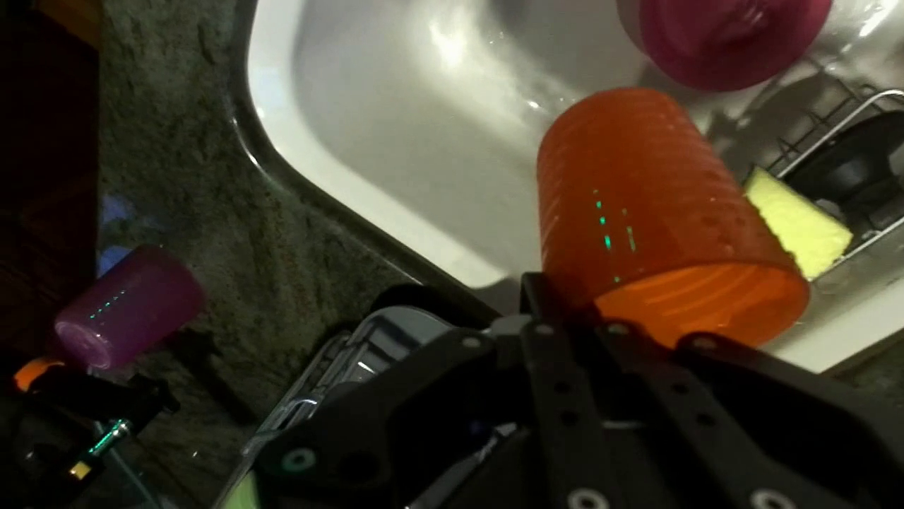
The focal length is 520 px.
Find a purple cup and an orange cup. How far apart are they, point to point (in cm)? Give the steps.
Purple cup: pixel (143, 299), depth: about 40.2 cm
Orange cup: pixel (664, 253), depth: about 13.0 cm
Gap across the image: about 29.7 cm
Depth gap = 40.2 - 13.0 = 27.2 cm
Total distance = sqrt(gap across the image^2 + depth gap^2) = sqrt(29.7^2 + 27.2^2) = 40.3 cm
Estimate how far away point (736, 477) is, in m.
0.073
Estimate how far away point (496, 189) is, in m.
0.426
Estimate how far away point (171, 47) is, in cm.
31.6
